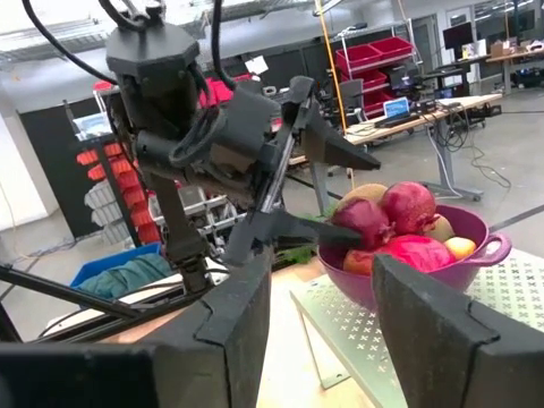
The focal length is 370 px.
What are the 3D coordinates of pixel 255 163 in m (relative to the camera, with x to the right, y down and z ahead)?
(-0.013, -0.032, 0.298)

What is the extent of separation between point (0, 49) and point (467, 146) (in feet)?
18.620

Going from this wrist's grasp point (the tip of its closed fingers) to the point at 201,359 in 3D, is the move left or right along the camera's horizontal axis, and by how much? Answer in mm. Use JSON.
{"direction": "left", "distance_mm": 24}

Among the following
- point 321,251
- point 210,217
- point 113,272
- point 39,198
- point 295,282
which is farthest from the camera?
point 39,198

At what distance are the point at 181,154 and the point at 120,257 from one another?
2.483m

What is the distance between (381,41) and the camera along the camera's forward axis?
4.866 meters

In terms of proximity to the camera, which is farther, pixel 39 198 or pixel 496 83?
pixel 496 83

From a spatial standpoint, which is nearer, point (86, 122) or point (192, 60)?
point (192, 60)

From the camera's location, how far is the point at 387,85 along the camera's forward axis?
15.316 feet

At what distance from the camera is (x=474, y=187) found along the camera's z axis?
3115 millimetres

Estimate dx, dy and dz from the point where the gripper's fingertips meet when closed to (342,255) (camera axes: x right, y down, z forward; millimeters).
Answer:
(50, 28, 224)

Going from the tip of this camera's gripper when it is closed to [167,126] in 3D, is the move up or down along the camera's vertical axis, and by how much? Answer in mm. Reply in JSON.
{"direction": "up", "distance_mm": 82}

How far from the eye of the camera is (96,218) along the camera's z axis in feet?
8.904

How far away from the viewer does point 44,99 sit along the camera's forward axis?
4.826 metres

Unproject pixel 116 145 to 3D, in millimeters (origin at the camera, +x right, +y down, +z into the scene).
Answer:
(-1065, -400, 2549)

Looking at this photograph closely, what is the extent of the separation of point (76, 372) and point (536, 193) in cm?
334.2

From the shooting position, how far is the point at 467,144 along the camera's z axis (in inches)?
172.52

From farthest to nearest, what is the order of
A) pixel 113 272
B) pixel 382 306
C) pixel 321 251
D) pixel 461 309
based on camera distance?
pixel 113 272, pixel 321 251, pixel 382 306, pixel 461 309

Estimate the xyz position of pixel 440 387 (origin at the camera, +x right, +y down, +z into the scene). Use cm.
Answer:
(3.2, 3.5, 6.7)

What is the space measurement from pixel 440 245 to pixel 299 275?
499 mm

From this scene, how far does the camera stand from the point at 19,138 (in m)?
4.815

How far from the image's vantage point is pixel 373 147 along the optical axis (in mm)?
5248

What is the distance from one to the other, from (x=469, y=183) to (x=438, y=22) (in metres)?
2.968

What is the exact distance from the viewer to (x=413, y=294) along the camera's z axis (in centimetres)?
7.7

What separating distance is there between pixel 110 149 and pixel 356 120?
2321 millimetres

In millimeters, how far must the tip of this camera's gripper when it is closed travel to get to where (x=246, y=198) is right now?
210

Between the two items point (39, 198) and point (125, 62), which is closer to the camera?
point (125, 62)
